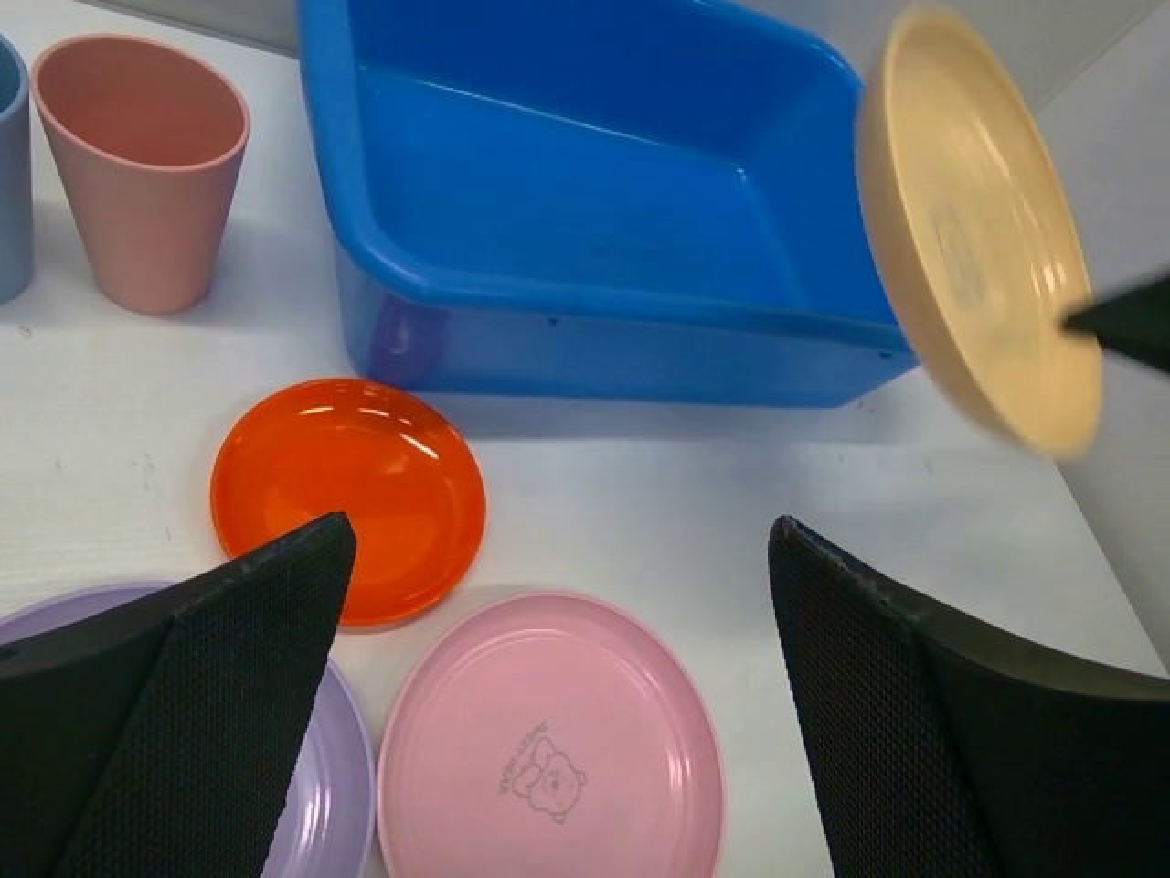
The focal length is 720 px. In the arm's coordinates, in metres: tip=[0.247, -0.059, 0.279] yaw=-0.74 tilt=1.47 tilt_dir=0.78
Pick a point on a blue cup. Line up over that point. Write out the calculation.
Blue cup: pixel (13, 264)
Spot straight below the gripper: (332, 746)
Offset right in the image ≈ -0.208 m
Offset up in the image ≈ 0.207 m
Image right, in the arm's axes = (cos(yaw), sin(yaw)) = (cos(-0.74), sin(-0.74)) = (0.738, -0.674)
Image up, in the arm's axes = (-sin(yaw), cos(yaw)) = (0.674, 0.738)
Move = offset right × image right + offset up × image up = -0.208 × (0.738, -0.674) + 0.207 × (0.674, 0.738) = (-0.014, 0.293) m
Goal = tip + move = (0.247, -0.059) + (-0.014, 0.293) = (0.233, 0.234) m
Length of the move = √((-0.014)² + 0.293²) = 0.293 m
Lined up before the move (within 0.02 m)? 0.293 ≥ 0.02, so no
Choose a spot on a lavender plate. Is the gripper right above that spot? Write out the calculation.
Lavender plate: pixel (322, 836)
Spot straight below the gripper: (332, 746)
Offset right in the image ≈ 0.004 m
Offset up in the image ≈ -0.040 m
Image right, in the arm's axes = (cos(yaw), sin(yaw)) = (cos(-0.74), sin(-0.74)) = (0.738, -0.674)
Image up, in the arm's axes = (-sin(yaw), cos(yaw)) = (0.674, 0.738)
Move = offset right × image right + offset up × image up = 0.004 × (0.738, -0.674) + (-0.040) × (0.674, 0.738) = (-0.024, -0.032) m
Goal = tip + move = (0.247, -0.059) + (-0.024, -0.032) = (0.223, -0.091) m
Length of the move = √((-0.024)² + (-0.032)²) = 0.040 m
Lined up (within 0.02 m)? 0.040 ≥ 0.02, so no
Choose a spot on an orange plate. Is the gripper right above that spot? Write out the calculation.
Orange plate: pixel (362, 449)
Spot straight below the gripper: (332, 746)
Offset right in the image ≈ -0.016 m (as if seen from straight overhead; perspective puts the point's pixel right of the landing spot)
Offset up in the image ≈ 0.163 m
Image right, in the arm's axes = (cos(yaw), sin(yaw)) = (cos(-0.74), sin(-0.74)) = (0.738, -0.674)
Image up, in the arm's axes = (-sin(yaw), cos(yaw)) = (0.674, 0.738)
Move = offset right × image right + offset up × image up = -0.016 × (0.738, -0.674) + 0.163 × (0.674, 0.738) = (0.098, 0.131) m
Goal = tip + move = (0.247, -0.059) + (0.098, 0.131) = (0.345, 0.072) m
Length of the move = √(0.098² + 0.131²) = 0.164 m
Lined up (within 0.02 m)? 0.164 ≥ 0.02, so no
